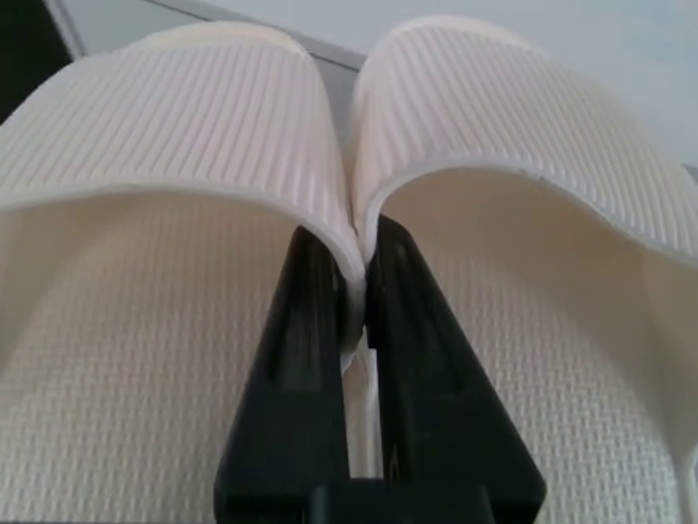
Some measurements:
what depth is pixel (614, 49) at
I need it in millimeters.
324
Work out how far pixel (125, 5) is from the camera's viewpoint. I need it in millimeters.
342
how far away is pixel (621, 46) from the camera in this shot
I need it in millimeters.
326
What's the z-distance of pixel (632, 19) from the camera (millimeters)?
336
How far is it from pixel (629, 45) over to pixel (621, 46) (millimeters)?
5
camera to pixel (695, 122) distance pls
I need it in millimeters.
303
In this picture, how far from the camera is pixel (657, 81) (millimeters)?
314
